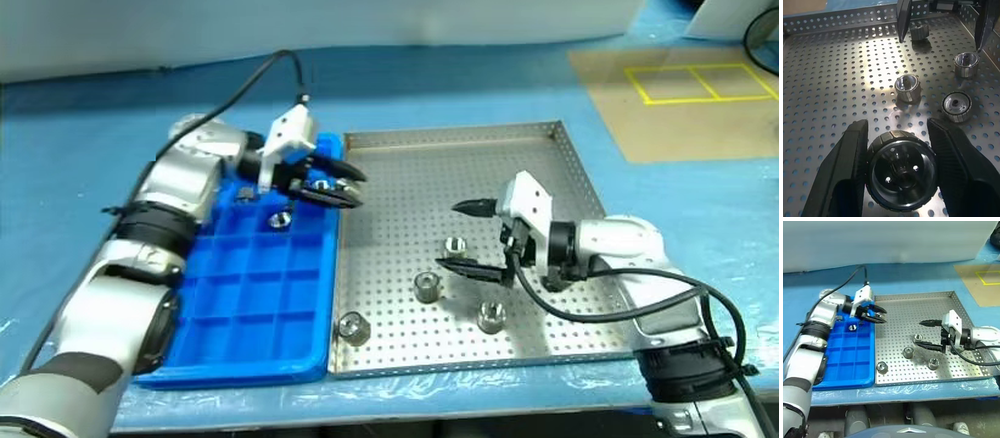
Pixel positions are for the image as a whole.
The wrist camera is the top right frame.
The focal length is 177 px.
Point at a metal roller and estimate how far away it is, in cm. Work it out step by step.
Position in the image: (902, 170)
Endpoints: (867, 170), (936, 170)
Size in pixels = 936 - 867 = 69 px
Actual size ≈ 3.3 cm
Distance = focal length · actual size / size in pixels = 177 · 3.3 / 69 = 8.5 cm
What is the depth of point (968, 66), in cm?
26.4
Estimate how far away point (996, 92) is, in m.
0.255
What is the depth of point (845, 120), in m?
0.256
